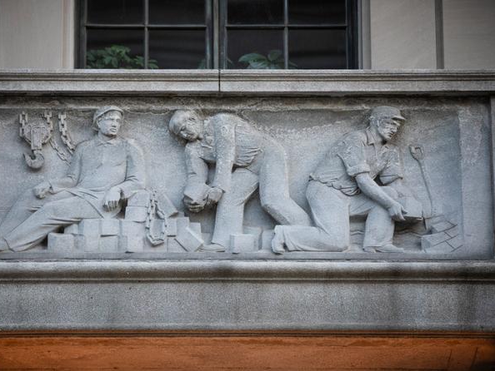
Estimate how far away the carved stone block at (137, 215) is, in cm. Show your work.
Endpoints: (124, 214), (147, 214)
Real size ≈ 17.6 cm
Size in the image = 147 - 124 = 23 px
Focal length ≈ 1770 px
Distance from the camera = focal length · real size / size in the image = 1770 · 17.6 / 23 = 1354.4 cm
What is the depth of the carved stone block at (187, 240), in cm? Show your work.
Endpoints: (180, 229), (199, 248)
Real size ≈ 20.7 cm
Size in the image = √((199 - 180)² + (248 - 229)²) = 27 px
Distance from the camera = focal length · real size / size in the image = 1770 · 20.7 / 27 = 1357.0 cm
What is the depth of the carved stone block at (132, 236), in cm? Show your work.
Endpoints: (132, 221), (132, 252)
Real size ≈ 24.2 cm
Size in the image = 252 - 221 = 31 px
Distance from the camera = focal length · real size / size in the image = 1770 · 24.2 / 31 = 1381.7 cm
